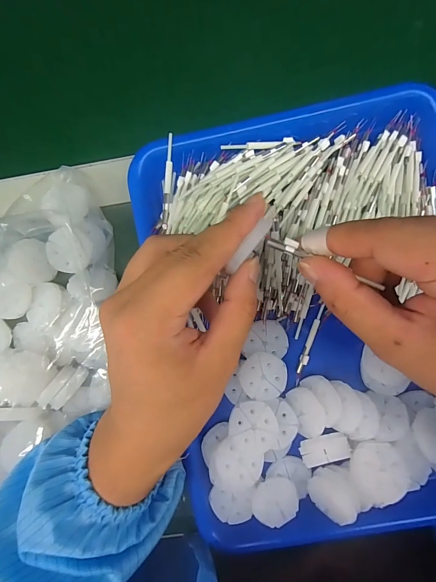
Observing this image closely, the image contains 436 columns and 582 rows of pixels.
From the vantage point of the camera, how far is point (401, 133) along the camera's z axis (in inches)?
9.40

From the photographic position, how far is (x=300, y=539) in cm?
24.2

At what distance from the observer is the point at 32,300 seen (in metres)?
0.261

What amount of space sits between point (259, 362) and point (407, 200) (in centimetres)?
17.1

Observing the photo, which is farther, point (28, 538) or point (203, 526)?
point (203, 526)

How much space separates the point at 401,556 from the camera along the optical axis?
254mm

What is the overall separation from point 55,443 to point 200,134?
0.811 ft

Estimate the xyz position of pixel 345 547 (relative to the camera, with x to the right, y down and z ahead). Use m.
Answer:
(0.107, 0.216, 0.263)

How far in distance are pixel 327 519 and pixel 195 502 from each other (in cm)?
10.5

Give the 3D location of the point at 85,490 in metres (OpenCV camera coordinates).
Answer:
(-0.078, 0.117, 0.184)

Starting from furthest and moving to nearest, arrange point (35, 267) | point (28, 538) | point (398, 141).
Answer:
point (35, 267) > point (398, 141) > point (28, 538)

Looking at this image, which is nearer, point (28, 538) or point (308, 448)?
point (28, 538)

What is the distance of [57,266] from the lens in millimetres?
261

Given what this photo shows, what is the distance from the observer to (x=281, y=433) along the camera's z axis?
0.249 meters

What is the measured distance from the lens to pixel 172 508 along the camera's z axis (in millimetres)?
216

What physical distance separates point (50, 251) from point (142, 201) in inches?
3.54

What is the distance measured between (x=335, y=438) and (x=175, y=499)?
0.414 feet

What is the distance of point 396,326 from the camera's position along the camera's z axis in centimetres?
14.7

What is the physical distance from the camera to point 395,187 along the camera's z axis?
0.244m

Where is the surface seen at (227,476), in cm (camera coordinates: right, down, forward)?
(0.7, 13.9, 23.5)

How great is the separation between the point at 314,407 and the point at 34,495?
19.5 centimetres

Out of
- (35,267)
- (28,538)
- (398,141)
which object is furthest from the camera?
(35,267)
